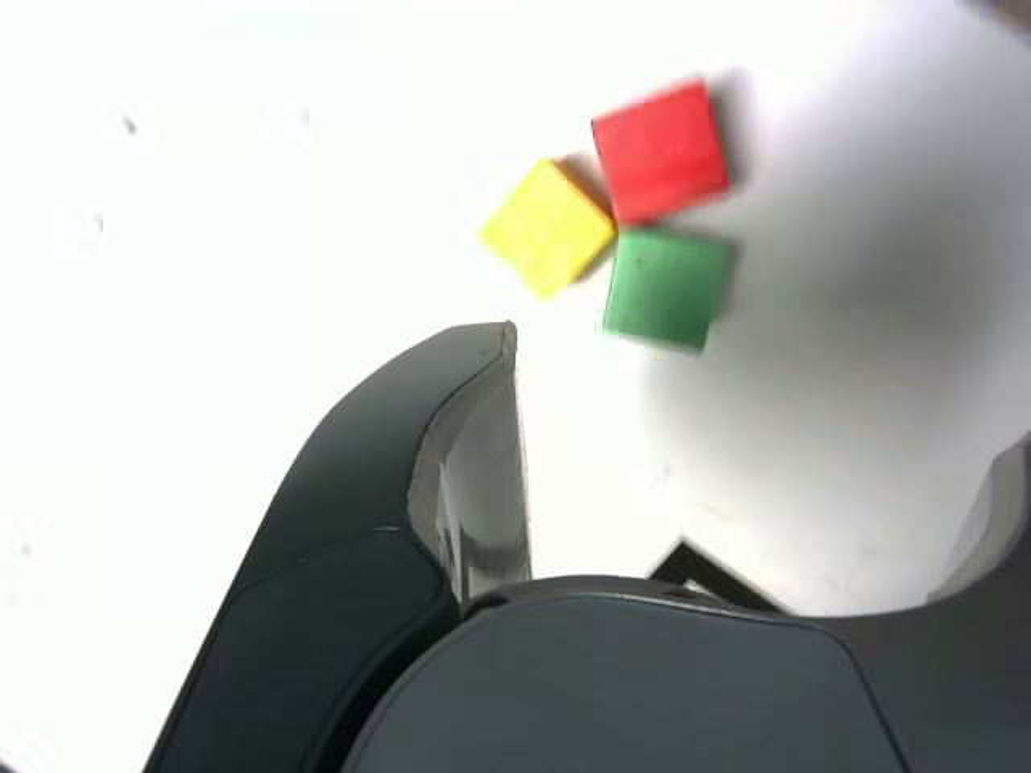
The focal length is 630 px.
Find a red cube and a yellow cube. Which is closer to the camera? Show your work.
Red cube: at (661, 153), depth ≈ 21.8 cm
Yellow cube: at (550, 229), depth ≈ 24.5 cm
Compare the depths: 21.8 < 24.5
Closer: red cube
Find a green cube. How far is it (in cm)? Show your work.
Location: (667, 274)
Opposite edges: (613, 277), (720, 298)
Span in pixels = √((720 - 613)² + (298 - 277)²) = 109 px
Physical span ≈ 4.1 cm
Depth = focal length × physical span / span in pixels = 630 × 4.1 / 109 = 23.7 cm
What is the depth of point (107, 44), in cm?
30.1
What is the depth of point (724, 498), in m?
0.292
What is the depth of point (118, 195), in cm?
32.7
